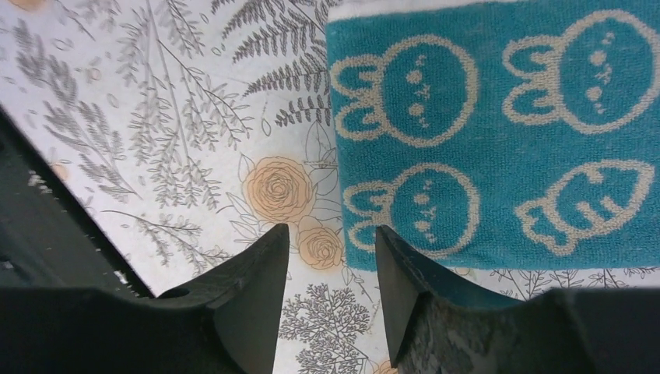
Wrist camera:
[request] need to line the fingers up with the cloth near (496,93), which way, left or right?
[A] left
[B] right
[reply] [B] right
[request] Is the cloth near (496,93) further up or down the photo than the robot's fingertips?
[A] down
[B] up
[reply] [B] up
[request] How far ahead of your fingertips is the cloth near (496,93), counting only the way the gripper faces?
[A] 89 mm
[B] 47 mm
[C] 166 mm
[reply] [B] 47 mm
